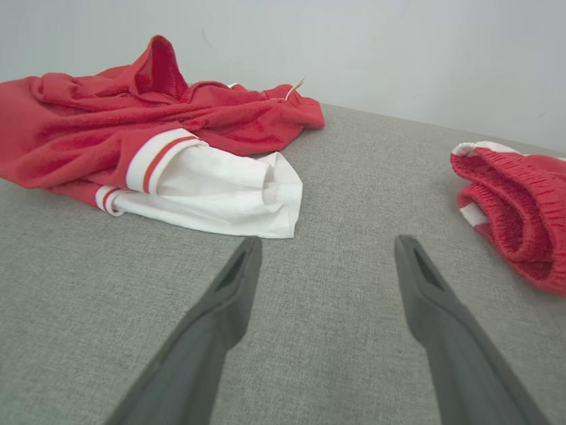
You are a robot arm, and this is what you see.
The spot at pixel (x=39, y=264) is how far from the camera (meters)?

It's roughly 0.206 m from the lens.

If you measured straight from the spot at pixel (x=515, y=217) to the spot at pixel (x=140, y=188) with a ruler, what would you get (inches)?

Estimated: 9.5 in.

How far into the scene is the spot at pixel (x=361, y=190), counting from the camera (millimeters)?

Around 259 mm.

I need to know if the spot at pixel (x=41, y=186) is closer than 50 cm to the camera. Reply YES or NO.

YES.

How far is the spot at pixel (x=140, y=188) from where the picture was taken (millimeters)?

Depth: 213 mm.

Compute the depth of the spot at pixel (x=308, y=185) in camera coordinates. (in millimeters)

The spot at pixel (x=308, y=185) sits about 263 mm away.

